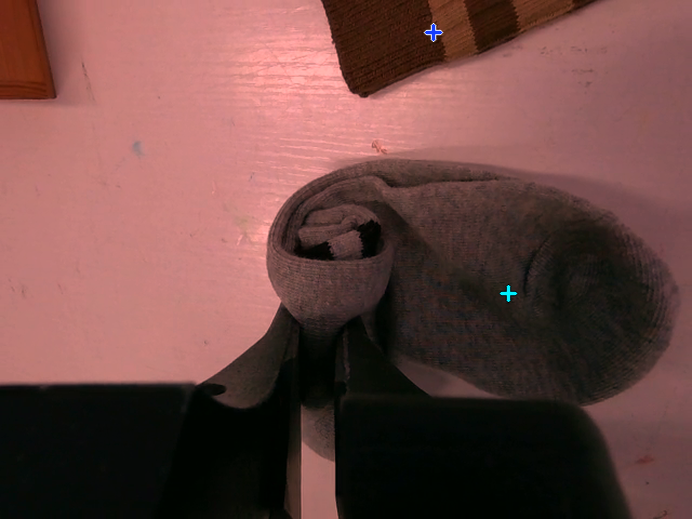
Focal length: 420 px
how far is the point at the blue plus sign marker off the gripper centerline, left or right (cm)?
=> right by 3.0
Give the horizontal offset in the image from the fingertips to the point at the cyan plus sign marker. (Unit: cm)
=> right by 5.7
